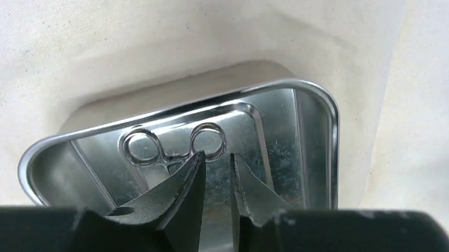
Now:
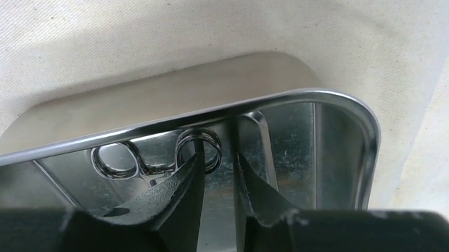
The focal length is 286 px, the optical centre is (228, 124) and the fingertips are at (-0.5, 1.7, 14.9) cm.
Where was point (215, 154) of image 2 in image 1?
[220, 143]
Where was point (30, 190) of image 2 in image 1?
[73, 174]
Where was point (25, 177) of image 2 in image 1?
[68, 160]
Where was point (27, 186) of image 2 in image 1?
[70, 170]
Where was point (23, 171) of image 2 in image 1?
[66, 155]
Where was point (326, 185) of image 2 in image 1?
[310, 171]
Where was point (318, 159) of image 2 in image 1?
[303, 148]
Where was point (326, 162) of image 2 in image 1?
[309, 150]
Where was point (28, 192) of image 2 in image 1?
[71, 175]
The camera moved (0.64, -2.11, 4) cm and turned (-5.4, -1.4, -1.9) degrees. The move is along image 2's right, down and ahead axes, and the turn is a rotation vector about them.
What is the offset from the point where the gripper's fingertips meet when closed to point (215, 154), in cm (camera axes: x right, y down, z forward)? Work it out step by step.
Same point in image 1: (220, 143)
Lens distortion: small
Corrected for the turn = (220, 143) rotated by (5.4, 1.4, 1.9) degrees = (227, 116)
Disparity in y = 116 − 154 = -38 px
Pixels from centre = 116 − 124 = -8 px
Depth = (focal length × move down − pixels from centre × move ahead) ÷ disparity = (286 × (-2.11) − (-8) × 4) ÷ (-38) = (-603.46 − (-32)) ÷ (-38) = -571.46 ÷ (-38) = 15.0 cm
Right of the camera = (x − centre x) × depth ÷ focal length = (215 − 228) × 15.0 ÷ 286 = -0.7 cm
Down from the camera = (y − centre y) × depth ÷ focal length = (154 − 124) × 15.0 ÷ 286 = 1.6 cm
From the fingertips = (right, down, depth) − fingertips = (-0.7, 1.6, 15.0) − (-0.5, 1.7, 14.9) = (-0.2, -0.1, 0.1) cm
Would the fingertips close on that exact spot? yes
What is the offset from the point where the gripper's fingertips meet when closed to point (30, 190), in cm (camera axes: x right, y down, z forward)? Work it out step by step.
Same point in image 1: (73, 174)
Lens distortion: small
Corrected for the turn = (73, 174) rotated by (5.4, 1.4, 1.9) degrees = (82, 141)
Disparity in x = 82 − 30 = 52 px
Pixels from centre = 82 − 228 = -146 px
Depth = (focal length × move right − pixels from centre × move ahead) ÷ disparity = (286 × 0.64 − (-146) × 4) ÷ 52 = (183.04 − (-584)) ÷ 52 = 767.04 ÷ 52 = 14.8 cm
Right of the camera ≈ -10.4 cm
Down from the camera ≈ 3.5 cm
From the fingertips = (right, down, depth) − fingertips = (-10.4, 3.5, 14.8) − (-0.5, 1.7, 14.9) = (-9.9, 1.8, -0.1) cm
Would the fingertips close on that exact spot? no
